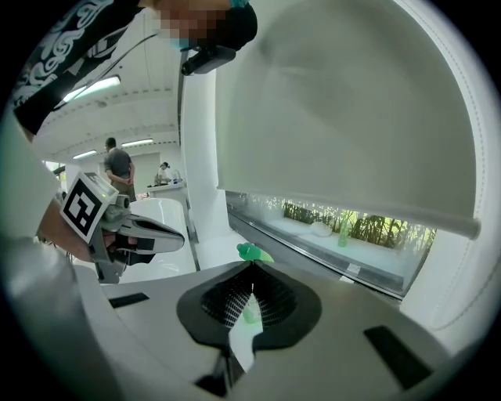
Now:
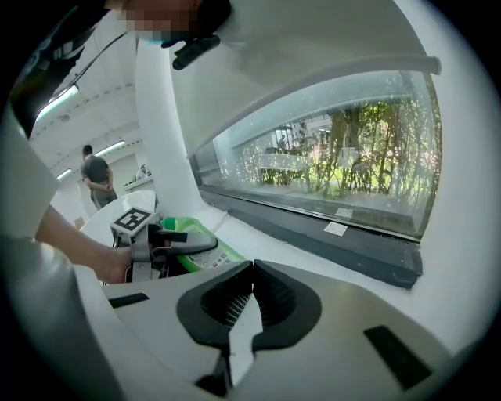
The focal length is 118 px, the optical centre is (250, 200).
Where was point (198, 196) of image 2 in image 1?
[226, 219]
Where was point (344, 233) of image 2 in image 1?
[349, 285]
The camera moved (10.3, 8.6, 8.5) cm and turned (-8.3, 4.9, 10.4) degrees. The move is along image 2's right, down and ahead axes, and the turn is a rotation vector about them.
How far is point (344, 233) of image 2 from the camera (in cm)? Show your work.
Match in image 1: (349, 285)
Lens distortion: too large to triangulate
Estimated depth: about 20.7 cm
